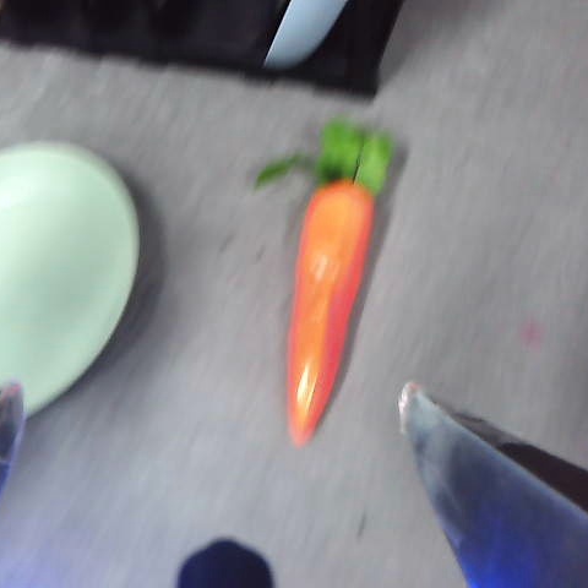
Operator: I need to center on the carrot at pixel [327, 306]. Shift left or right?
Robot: Right.
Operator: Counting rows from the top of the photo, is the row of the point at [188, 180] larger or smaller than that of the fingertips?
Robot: Smaller.
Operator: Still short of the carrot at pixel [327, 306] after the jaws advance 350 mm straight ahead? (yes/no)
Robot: No.
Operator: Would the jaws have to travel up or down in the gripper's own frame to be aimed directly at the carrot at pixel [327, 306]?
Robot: Down.
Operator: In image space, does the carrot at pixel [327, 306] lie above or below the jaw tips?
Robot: Above.
